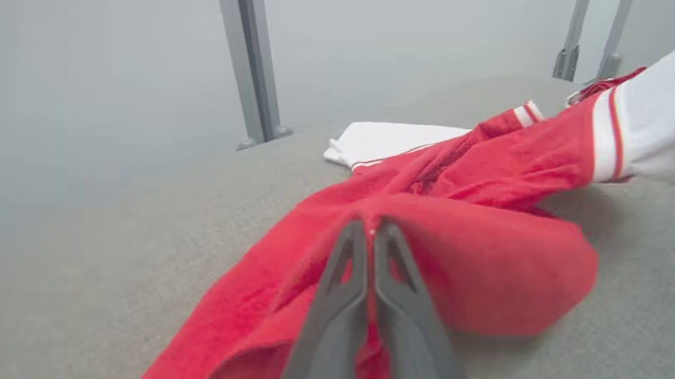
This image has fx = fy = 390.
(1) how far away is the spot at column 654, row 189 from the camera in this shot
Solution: 317mm
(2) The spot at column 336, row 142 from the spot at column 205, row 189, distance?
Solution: 130mm
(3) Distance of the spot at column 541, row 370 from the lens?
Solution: 196mm
